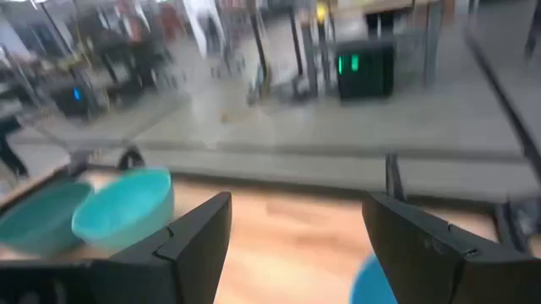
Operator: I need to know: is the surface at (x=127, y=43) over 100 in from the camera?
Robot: Yes
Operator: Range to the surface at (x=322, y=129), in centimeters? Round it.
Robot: About 246 cm
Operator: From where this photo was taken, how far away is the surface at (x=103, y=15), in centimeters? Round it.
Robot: About 388 cm
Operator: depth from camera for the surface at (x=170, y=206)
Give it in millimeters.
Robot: About 419 mm
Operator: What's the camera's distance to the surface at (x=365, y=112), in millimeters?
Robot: About 2543 mm
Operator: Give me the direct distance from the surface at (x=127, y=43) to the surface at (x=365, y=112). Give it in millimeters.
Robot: About 3702 mm
